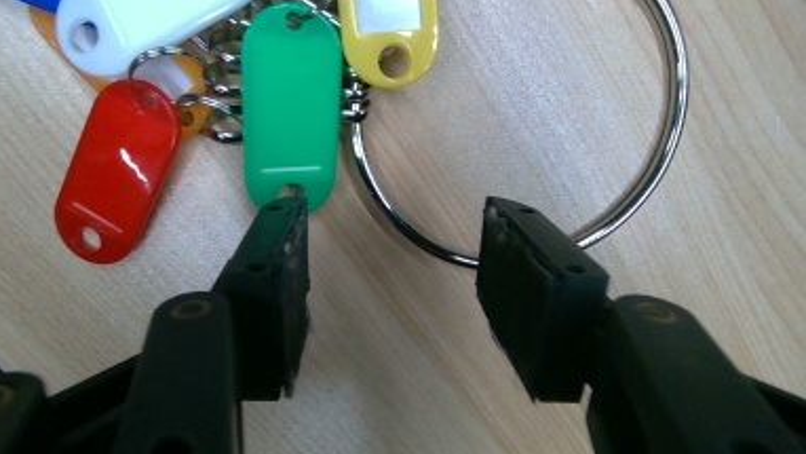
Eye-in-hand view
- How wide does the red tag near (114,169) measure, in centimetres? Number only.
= 2.1
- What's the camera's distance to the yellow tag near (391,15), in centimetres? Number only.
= 9.9
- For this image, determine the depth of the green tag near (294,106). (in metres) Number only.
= 0.102
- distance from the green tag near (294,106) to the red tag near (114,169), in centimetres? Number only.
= 4.4
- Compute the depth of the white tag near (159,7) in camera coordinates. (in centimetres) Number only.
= 9.4
